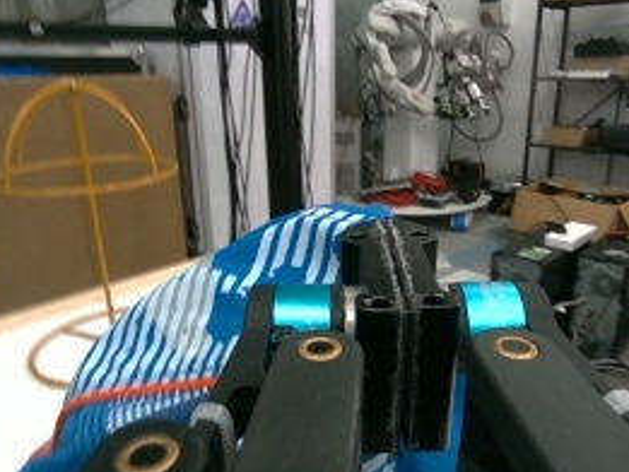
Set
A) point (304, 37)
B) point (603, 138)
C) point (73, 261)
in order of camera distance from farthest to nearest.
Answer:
point (603, 138), point (73, 261), point (304, 37)

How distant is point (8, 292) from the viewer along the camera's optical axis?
72.53 inches

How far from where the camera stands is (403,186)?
3115mm

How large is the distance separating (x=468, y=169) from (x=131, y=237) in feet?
7.230

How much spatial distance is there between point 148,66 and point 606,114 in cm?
249.5

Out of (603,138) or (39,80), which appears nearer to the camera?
(39,80)

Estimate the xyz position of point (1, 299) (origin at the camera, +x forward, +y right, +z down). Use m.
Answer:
(1.834, -1.084, 0.222)

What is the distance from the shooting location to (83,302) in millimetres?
676

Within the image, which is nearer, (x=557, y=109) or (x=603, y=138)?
(x=603, y=138)

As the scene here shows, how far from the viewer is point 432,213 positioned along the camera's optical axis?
2.954 metres

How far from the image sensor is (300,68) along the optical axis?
149.6 centimetres

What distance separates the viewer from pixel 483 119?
3.479m

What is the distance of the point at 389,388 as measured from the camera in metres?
0.086

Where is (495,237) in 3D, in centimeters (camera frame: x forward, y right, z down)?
(289.8, 101.2, 0.7)

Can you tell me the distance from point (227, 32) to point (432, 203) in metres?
1.905

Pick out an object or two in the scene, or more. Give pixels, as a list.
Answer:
- stand (78, 162)
- blue cap (169, 355)

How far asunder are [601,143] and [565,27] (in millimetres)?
756

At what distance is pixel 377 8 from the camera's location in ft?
9.594
